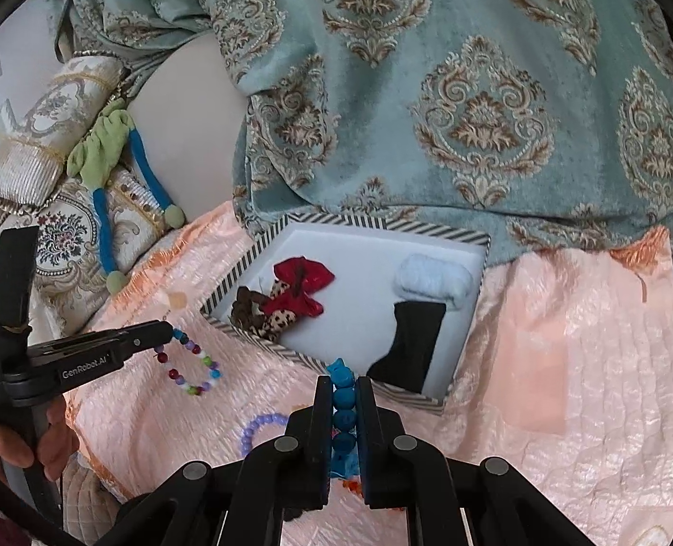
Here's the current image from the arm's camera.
Question: i need the depth for the surface at (x=535, y=145)
Measure in m. Number only.
Answer: 0.312

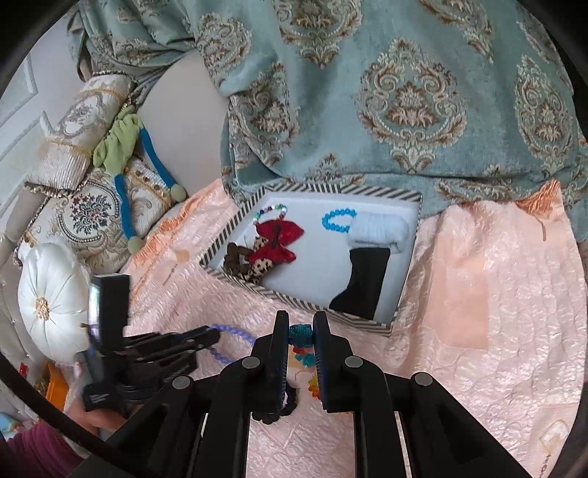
Question: i need the depth for the surface at (x=412, y=348)
Measure in m. Number only.
Answer: 0.199

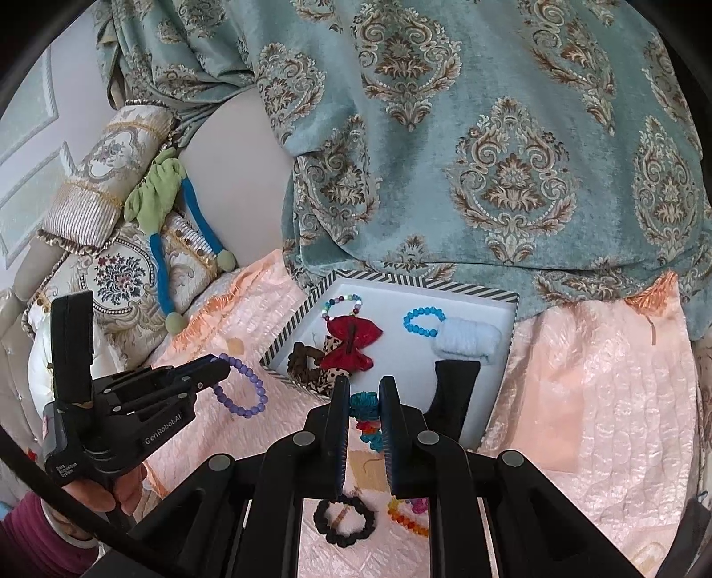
Question: i need the depth for the surface at (x=481, y=230)
Measure in m. Number only.
Answer: 0.385

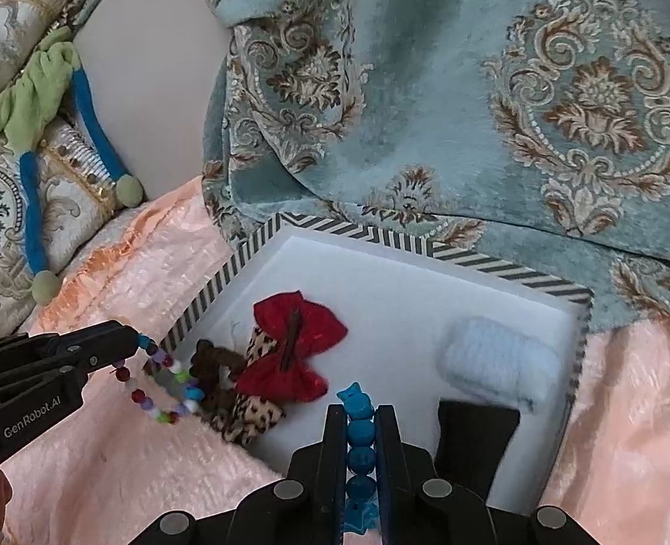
Question: i need the depth for the surface at (x=114, y=415)
Measure in m. Number only.
Answer: 0.290

